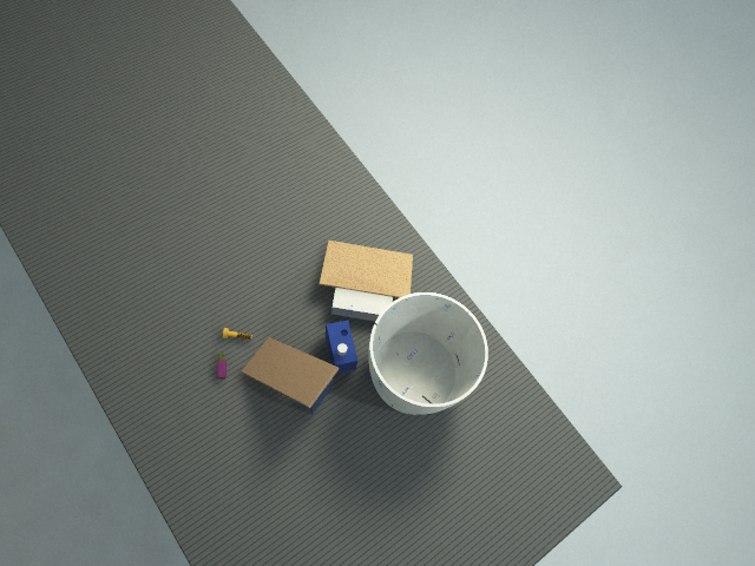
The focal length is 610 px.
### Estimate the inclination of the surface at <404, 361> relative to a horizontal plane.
Roughly 0 deg.

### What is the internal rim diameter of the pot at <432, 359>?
Roughly 188 mm.

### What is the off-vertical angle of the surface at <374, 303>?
Roughly 90 deg.

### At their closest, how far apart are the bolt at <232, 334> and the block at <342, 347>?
Roughly 135 mm.

